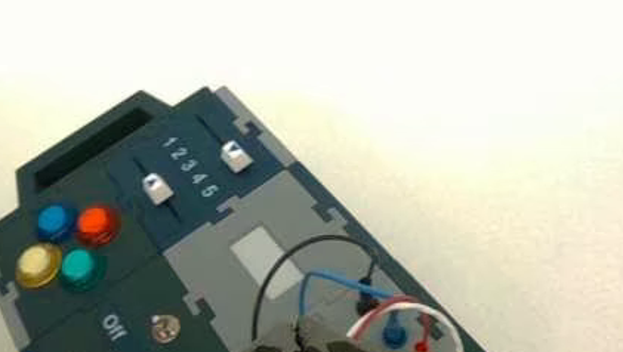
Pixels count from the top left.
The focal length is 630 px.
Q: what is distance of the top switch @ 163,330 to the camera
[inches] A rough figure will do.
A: 14 inches
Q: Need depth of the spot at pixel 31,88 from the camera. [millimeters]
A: 663 millimeters
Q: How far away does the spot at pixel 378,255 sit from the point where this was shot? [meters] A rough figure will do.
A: 0.37 meters
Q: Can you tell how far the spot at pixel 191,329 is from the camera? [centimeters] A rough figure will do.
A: 36 centimeters
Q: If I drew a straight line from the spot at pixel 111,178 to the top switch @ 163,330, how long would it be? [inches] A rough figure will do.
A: 5 inches
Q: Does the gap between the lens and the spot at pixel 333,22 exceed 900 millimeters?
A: no
